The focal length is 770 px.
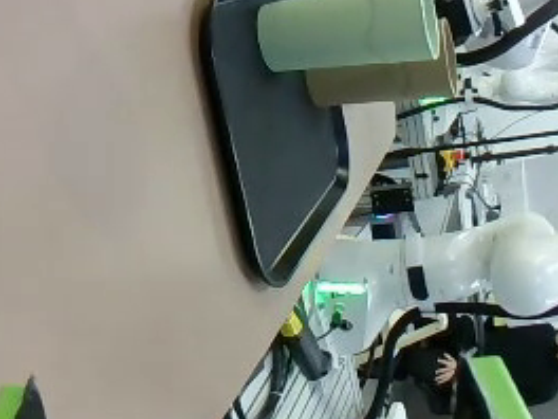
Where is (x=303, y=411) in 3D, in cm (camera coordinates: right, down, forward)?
(3.7, 31.0, 114.8)

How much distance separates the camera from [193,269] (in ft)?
1.775

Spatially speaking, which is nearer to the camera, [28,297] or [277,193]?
[28,297]

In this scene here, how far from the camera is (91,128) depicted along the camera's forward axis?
0.436 meters

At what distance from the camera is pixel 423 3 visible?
2.059 ft

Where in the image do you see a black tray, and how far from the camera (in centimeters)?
[269,161], 68.9 centimeters

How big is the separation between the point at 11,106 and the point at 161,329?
0.189 m

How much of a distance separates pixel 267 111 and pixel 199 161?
0.143 metres

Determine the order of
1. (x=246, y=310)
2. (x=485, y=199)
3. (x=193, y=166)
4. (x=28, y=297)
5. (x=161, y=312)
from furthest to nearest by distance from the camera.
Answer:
(x=485, y=199) → (x=246, y=310) → (x=193, y=166) → (x=161, y=312) → (x=28, y=297)

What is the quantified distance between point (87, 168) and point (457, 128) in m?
2.499

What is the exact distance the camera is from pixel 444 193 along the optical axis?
2881mm

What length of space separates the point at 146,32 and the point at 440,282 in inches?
30.79

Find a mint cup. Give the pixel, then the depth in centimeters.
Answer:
(351, 24), 65.6 centimeters

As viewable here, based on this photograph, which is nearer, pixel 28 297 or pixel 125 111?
pixel 28 297

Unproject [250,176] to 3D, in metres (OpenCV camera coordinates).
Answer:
(-0.024, -0.027, 0.642)

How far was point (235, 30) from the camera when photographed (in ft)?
2.083

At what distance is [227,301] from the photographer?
23.31 inches

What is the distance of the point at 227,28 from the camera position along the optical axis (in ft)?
2.012

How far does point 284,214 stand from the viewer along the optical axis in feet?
2.345
